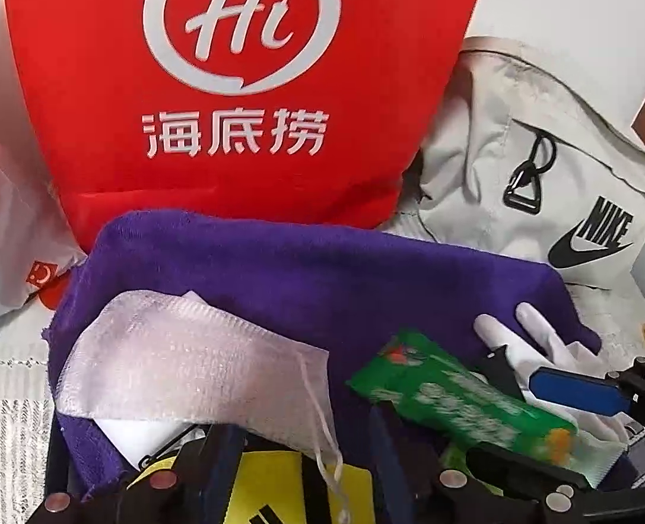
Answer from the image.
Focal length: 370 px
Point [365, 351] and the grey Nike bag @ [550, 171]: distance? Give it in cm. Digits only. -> 19.6
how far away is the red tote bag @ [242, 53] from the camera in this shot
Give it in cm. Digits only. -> 14.7
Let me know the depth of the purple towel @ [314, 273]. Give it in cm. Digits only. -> 22.8
